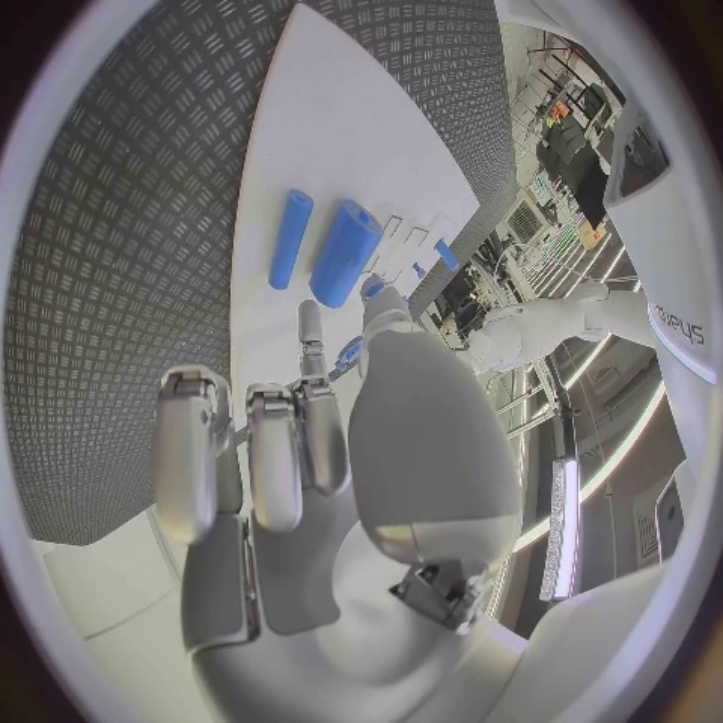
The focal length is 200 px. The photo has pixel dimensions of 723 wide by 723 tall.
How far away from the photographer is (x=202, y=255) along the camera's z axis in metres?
0.083

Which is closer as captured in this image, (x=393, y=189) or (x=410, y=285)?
(x=393, y=189)

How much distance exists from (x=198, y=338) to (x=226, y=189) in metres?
0.086

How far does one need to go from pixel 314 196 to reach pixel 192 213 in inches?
2.63

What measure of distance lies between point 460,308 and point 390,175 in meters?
1.727

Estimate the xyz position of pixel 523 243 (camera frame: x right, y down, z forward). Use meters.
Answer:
(1.941, -1.080, 1.696)

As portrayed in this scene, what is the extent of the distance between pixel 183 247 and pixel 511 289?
92.1cm

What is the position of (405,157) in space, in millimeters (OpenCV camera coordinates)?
(38, -119, 117)

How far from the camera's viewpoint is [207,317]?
0.112 m

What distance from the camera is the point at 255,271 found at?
0.380 ft

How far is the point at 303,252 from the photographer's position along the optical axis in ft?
0.430

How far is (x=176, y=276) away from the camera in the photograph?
78mm

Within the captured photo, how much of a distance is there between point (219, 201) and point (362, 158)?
3.28 inches

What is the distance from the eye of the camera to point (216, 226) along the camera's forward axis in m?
0.078

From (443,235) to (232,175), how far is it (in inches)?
11.36

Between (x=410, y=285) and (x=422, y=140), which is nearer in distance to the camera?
(x=422, y=140)

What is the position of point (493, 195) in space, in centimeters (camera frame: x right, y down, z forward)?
(26.3, -25.1, 28.1)

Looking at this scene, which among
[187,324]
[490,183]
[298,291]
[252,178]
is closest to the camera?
[252,178]

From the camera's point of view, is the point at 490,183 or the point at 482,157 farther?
the point at 490,183

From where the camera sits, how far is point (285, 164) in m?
0.078

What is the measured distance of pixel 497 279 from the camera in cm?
65.7

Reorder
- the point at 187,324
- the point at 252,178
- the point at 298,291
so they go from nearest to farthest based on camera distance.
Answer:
1. the point at 252,178
2. the point at 187,324
3. the point at 298,291

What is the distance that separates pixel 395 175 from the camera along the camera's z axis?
0.414ft
